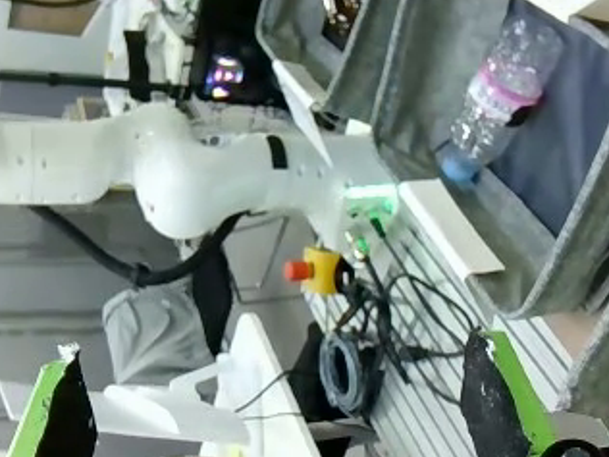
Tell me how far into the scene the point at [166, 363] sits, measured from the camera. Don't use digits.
two thousand seven hundred twenty-nine millimetres

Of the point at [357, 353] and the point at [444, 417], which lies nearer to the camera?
the point at [444, 417]

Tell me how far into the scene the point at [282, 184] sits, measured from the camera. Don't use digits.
one thousand twenty-one millimetres

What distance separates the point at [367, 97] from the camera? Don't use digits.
seven hundred thirty-eight millimetres

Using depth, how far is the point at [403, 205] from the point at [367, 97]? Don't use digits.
three hundred eleven millimetres

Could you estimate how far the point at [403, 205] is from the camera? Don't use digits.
one thousand twenty millimetres

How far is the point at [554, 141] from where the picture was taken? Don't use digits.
five hundred eighty-four millimetres

